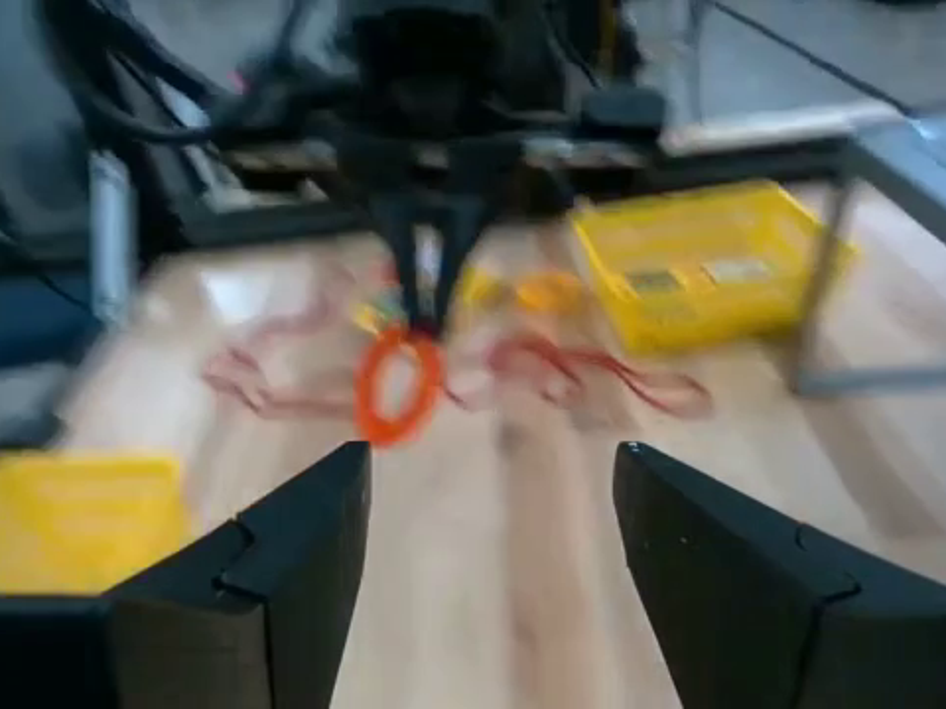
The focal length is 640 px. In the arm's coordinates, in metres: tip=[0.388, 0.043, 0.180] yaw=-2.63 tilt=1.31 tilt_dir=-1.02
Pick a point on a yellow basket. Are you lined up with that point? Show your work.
Yellow basket: pixel (700, 253)
Going straight down, the gripper lands: below the image
Offset right in the image ≈ 0.172 m
Offset up in the image ≈ 0.367 m
Image right, in the arm's axes = (cos(yaw), sin(yaw)) = (cos(-2.63), sin(-2.63)) = (-0.872, -0.490)
Image up, in the arm's axes = (-sin(yaw), cos(yaw)) = (0.490, -0.872)
Move = offset right × image right + offset up × image up = 0.172 × (-0.872, -0.490) + 0.367 × (0.490, -0.872) = (0.030, -0.404) m
Target = tip + move = (0.388, 0.043) + (0.030, -0.404) = (0.418, -0.361) m
Length of the move = √(0.030² + (-0.404)²) = 0.405 m
Lined up (within 0.02 m)? 0.405 ≥ 0.02, so no
